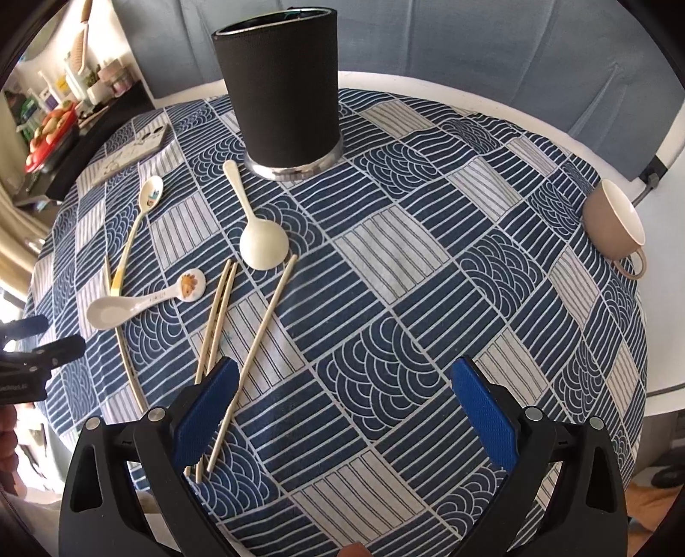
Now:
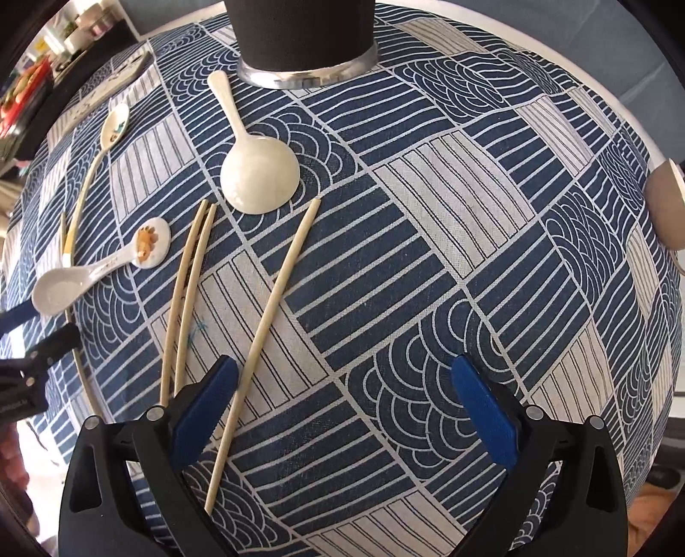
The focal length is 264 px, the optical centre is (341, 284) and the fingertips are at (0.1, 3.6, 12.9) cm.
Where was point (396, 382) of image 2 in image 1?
[347, 369]
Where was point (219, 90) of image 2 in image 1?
[232, 178]
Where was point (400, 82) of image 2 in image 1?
[356, 171]
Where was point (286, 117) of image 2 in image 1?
[279, 204]
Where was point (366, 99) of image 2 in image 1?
[332, 188]
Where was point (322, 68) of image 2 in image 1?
[303, 165]
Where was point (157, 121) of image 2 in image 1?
[186, 196]
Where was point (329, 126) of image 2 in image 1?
[307, 210]
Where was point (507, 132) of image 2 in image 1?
[435, 199]
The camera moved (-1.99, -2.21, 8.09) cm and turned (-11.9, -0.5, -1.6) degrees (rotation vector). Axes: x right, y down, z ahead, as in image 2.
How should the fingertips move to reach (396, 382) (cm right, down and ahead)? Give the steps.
Match in image 1: (347, 369)
Lens distortion: small
Corrected for the turn = (347, 369) rotated by (11.9, 0.5, 1.6) degrees = (347, 312)
Disparity in y = 312 − 382 = -70 px
Pixels from centre = 312 − 284 = 28 px
Depth = (focal length × move down − pixels from centre × move ahead) ÷ disparity = (264 × (-2.21) − 28 × 8.09) ÷ (-70) = (-583.44 − 226.52) ÷ (-70) = -809.96 ÷ (-70) = 11.6 cm
Right of the camera ≈ 2.6 cm
Down from the camera ≈ 4.6 cm
Offset = (right, down, depth) − fingertips = (2.6, 4.6, 11.6) − (0.1, 3.6, 12.9) = (2.5, 1.0, -1.3) cm
Would the fingertips close on that exact spot? maybe
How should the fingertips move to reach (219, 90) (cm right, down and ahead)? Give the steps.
Match in image 1: (232, 178)
Lens distortion: too large to triangulate
Depth by eye ≈ 14.3 cm
Right of the camera ≈ -9.2 cm
Down from the camera ≈ -14.7 cm
Offset = (right, down, depth) − fingertips = (-9.2, -14.7, 14.3) − (0.1, 3.6, 12.9) = (-9.3, -18.3, 1.4) cm
Would the fingertips close on that exact spot? no
